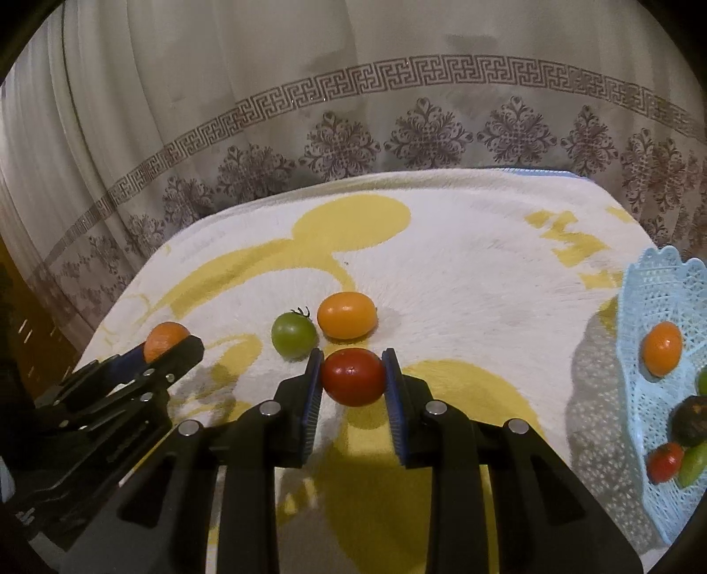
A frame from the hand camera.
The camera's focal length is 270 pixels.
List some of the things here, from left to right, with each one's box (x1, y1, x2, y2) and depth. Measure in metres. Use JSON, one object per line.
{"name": "white yellow blanket", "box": [83, 170, 650, 574], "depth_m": 0.198}
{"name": "green tomato", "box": [271, 309, 318, 360], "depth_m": 0.192}
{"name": "orange tomato", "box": [317, 292, 378, 340], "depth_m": 0.191}

